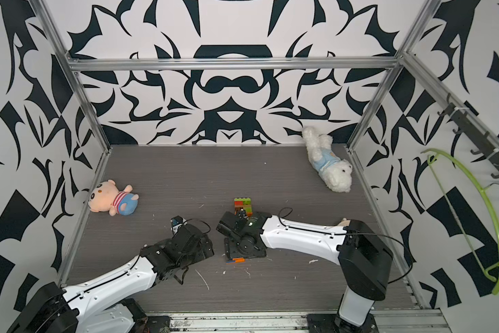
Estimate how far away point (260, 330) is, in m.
0.761
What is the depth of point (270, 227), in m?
0.594
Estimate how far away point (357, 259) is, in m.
0.456
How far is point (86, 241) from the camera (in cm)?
95.4
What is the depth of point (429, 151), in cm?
80.7
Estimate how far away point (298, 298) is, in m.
0.811
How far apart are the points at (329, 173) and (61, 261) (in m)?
1.050
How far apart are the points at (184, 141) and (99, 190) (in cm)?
45.8
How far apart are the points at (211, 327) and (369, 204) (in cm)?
77.8
